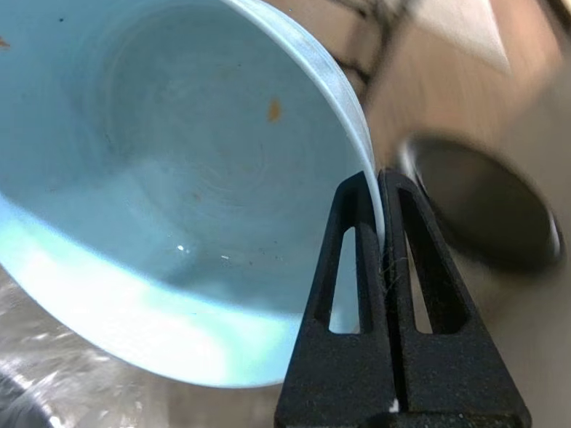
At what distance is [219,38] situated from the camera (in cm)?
15.0

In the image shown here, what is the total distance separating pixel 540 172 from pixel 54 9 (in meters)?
0.59

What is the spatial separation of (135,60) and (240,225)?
70 mm

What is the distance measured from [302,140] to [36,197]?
9.1cm

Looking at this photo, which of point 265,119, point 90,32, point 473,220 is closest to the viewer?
point 90,32

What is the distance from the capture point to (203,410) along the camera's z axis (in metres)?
0.57

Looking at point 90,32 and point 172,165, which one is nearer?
point 90,32

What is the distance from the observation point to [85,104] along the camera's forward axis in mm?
164

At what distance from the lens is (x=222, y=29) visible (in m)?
0.15

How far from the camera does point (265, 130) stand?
167 millimetres

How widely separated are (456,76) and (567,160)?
112.4 cm

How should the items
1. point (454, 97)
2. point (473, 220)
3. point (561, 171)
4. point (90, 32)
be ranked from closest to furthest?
point (90, 32) → point (473, 220) → point (561, 171) → point (454, 97)

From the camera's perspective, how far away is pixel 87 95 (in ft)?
0.53

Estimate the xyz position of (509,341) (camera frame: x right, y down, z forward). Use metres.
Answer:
(0.256, 0.147, 0.511)

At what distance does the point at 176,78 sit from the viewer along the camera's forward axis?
6.36 inches

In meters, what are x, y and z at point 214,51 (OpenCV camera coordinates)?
(-0.023, -0.052, 0.153)

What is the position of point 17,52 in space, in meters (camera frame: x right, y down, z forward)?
(-0.074, -0.045, 0.136)

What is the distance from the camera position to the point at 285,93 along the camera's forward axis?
15.7cm

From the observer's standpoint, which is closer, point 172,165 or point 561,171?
point 172,165

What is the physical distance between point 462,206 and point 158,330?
0.36m

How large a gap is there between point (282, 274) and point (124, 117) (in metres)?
0.08

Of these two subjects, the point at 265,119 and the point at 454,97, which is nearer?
the point at 265,119

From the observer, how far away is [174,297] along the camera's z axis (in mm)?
181
